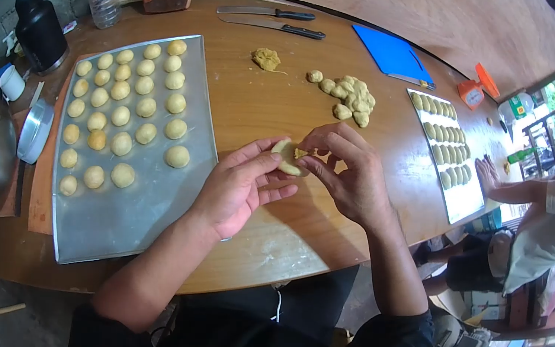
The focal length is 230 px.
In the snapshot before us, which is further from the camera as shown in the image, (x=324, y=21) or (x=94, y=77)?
(x=324, y=21)

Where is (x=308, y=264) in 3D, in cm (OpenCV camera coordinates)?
(5.5, 16.0, 38.1)

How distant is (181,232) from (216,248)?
117 mm

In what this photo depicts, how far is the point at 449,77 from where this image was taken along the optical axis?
89.4 centimetres

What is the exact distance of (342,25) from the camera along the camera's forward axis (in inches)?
26.20

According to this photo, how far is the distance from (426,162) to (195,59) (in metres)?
0.662

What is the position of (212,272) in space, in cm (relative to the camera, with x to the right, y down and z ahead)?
(-10.6, 15.9, 33.8)

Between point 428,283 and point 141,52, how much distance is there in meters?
2.523

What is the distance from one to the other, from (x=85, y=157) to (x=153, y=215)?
17.7cm

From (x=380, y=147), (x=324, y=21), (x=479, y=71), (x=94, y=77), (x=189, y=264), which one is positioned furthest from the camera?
(x=479, y=71)

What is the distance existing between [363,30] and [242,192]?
0.799 m

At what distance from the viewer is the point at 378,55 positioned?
66.2 cm

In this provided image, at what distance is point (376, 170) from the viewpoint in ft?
0.801

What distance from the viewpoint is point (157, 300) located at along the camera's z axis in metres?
0.232

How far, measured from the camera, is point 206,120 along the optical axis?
15.13 inches

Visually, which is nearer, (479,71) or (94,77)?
(94,77)

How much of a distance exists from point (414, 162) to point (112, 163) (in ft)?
2.315

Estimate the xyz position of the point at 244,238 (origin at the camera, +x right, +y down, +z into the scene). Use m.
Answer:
(-0.055, 0.107, 0.363)

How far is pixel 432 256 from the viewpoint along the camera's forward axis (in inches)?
46.67

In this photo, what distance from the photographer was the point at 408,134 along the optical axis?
58.3cm

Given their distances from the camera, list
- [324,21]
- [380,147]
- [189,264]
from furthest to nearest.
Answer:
[324,21] → [380,147] → [189,264]

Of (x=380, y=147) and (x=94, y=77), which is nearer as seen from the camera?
(x=94, y=77)

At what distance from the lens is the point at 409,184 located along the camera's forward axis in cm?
52.4
